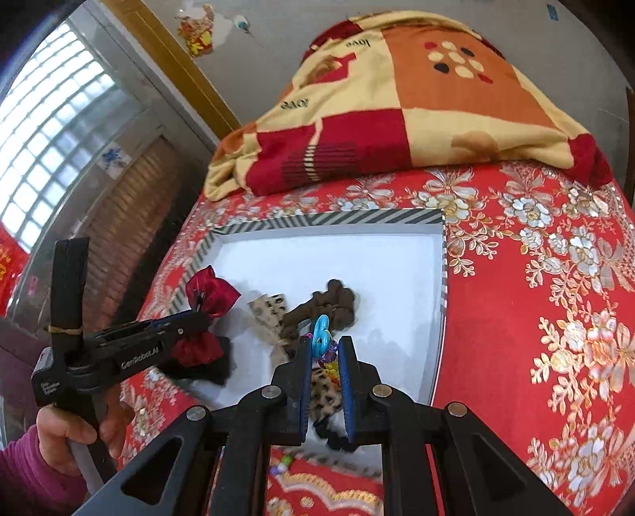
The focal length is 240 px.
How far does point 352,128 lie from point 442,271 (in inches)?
9.44

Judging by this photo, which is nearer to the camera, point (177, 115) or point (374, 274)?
point (374, 274)

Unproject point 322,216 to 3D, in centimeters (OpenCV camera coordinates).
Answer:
(0.3, -7.2, 26.5)

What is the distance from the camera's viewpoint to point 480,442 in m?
0.05

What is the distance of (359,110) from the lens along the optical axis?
295 mm

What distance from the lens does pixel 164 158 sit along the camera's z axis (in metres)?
0.53

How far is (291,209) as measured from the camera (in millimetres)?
349

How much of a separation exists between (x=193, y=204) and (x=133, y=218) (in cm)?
20.2

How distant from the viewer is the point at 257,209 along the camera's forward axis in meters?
0.39

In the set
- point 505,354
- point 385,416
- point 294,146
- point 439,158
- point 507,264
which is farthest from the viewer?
point 294,146

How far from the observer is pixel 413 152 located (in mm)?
259

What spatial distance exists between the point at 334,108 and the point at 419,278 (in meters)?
0.30

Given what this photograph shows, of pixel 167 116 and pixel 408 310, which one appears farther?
pixel 167 116

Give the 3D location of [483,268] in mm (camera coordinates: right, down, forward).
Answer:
(154, -13, 193)

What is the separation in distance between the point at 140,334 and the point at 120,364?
38 mm

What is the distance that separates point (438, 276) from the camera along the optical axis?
0.21 metres

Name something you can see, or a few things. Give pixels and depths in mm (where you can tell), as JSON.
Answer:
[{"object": "red bow clip", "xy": [210, 295], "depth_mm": 230}, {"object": "black pouch", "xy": [210, 369]}, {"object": "tray", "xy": [329, 220], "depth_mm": 267}]

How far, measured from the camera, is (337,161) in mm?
302
